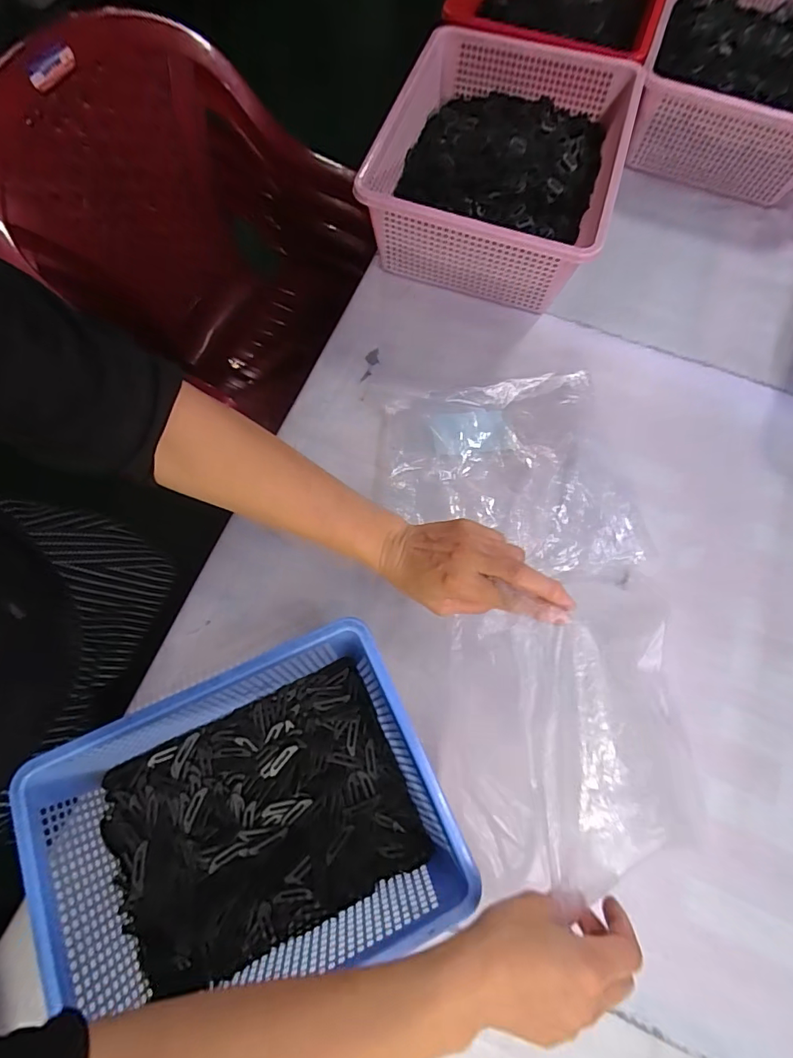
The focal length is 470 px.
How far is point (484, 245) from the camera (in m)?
0.594
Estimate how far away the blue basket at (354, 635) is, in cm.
40.6
